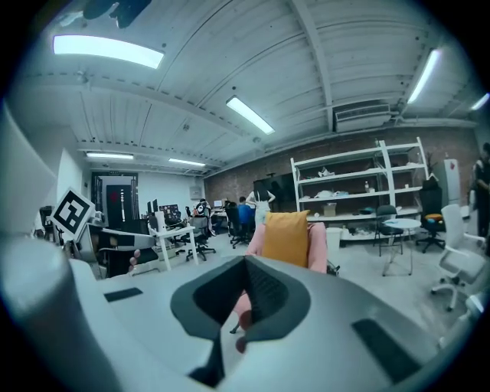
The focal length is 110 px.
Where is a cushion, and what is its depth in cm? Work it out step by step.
Pixel: (286, 229)
Edges: (265, 237), (308, 238)
Size in pixels = √((308 − 265)² + (238 − 237)²) = 43 px
Real size ≈ 33.2 cm
Depth = focal length × real size ÷ size in pixels = 110 × 33.2 ÷ 43 = 84.9 cm
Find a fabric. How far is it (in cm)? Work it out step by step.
Pixel: (246, 213)
Edges: (245, 204), (245, 223)
Size in pixels = 223 − 204 = 19 px
Real size ≈ 47.3 cm
Depth = focal length × real size ÷ size in pixels = 110 × 47.3 ÷ 19 = 273.8 cm
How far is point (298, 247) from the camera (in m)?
0.77
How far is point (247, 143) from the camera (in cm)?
332.1
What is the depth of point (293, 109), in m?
1.95
